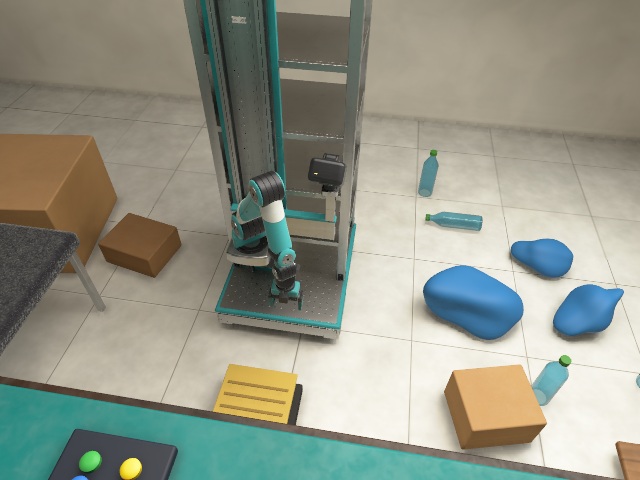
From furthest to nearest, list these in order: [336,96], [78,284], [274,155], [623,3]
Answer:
[623,3], [78,284], [336,96], [274,155]

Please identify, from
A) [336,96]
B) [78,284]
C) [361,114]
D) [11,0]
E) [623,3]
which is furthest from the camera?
[11,0]

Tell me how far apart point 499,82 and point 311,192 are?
195.3 cm

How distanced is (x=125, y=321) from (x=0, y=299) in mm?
600

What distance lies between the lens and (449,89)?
317.6 centimetres

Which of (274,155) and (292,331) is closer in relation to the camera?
(274,155)

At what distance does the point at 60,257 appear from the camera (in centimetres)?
179.7

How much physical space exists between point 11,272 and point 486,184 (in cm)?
249.4

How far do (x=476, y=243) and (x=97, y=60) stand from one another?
2.97 meters

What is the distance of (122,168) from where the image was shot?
116.75 inches

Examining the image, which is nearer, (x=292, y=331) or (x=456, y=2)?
(x=292, y=331)

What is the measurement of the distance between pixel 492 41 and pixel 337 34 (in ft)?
5.75

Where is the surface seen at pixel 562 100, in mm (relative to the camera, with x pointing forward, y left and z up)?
(3105, -1605, 923)

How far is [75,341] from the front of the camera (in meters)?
2.09

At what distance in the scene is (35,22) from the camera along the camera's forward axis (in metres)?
3.32

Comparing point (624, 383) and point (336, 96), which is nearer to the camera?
point (336, 96)

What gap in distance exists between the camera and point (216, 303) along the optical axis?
2.25m

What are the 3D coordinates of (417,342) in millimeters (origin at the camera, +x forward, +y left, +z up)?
(2106, -438, -460)

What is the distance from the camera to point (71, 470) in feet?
3.21

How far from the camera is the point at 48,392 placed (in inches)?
44.49

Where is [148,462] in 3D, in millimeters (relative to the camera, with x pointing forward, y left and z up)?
(991, 362, -470)

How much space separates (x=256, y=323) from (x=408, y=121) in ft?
6.59

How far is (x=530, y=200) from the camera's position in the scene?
2.79 meters
